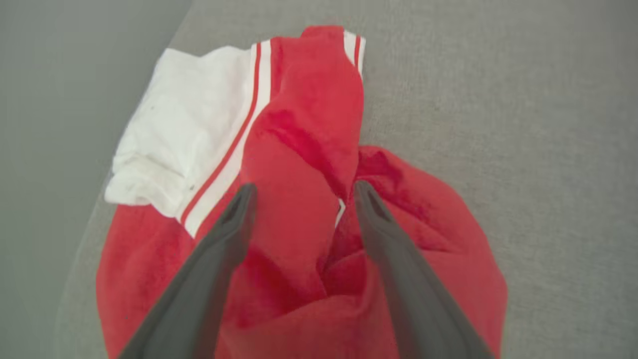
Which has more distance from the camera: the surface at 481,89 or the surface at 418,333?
the surface at 481,89
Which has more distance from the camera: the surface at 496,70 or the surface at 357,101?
the surface at 496,70
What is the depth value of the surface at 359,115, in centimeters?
17.7cm
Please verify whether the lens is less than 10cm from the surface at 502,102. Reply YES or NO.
NO
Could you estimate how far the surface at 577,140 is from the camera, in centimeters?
18.5cm
